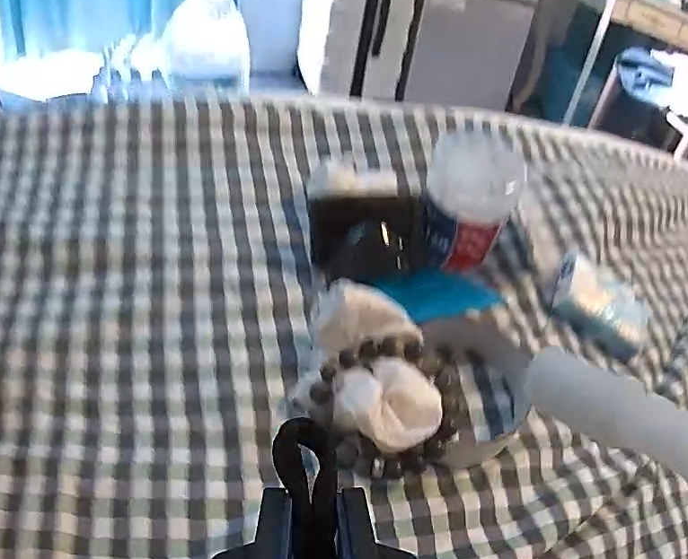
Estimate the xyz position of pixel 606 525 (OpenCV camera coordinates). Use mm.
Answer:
(149, 130, 260)

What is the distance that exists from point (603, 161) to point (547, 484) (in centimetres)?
35.6

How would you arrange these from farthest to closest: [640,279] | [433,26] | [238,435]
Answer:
[433,26] > [640,279] > [238,435]

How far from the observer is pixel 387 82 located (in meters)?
1.708

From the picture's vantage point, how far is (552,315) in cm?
36.4

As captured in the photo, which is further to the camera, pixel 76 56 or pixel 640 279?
pixel 76 56

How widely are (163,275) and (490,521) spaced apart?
23.7 centimetres

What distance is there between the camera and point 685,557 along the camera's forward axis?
9.94 inches

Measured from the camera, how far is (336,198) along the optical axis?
33.9 cm

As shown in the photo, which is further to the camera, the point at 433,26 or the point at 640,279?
the point at 433,26

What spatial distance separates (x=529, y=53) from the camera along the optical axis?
1978 millimetres

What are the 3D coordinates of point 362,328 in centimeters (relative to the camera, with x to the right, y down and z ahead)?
(1.0, 2.6, 28.7)

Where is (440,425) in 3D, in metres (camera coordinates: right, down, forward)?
(0.047, 0.070, 0.259)

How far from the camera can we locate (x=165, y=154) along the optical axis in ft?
1.301

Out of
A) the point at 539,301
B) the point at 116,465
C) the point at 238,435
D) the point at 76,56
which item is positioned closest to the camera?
the point at 116,465

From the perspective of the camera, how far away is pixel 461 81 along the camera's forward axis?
1.757m

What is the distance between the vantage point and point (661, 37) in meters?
1.597

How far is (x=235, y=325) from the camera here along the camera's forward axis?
1.036 feet

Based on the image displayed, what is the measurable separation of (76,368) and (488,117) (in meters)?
0.392

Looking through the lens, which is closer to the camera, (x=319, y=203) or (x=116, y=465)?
(x=116, y=465)

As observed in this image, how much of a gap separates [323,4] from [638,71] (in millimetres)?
986

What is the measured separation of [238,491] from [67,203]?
0.773 ft

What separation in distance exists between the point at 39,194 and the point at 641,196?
1.657 ft
